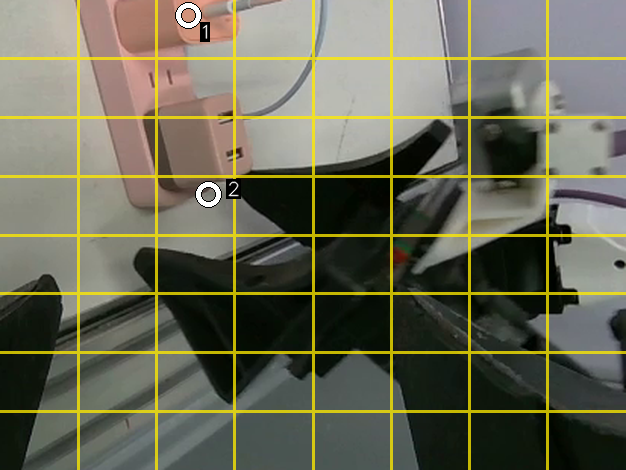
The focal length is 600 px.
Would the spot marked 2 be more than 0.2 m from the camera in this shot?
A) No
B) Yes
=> B) Yes
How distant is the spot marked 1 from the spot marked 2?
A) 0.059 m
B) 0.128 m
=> B) 0.128 m
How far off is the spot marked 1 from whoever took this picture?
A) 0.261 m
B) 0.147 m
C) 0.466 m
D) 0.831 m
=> A) 0.261 m
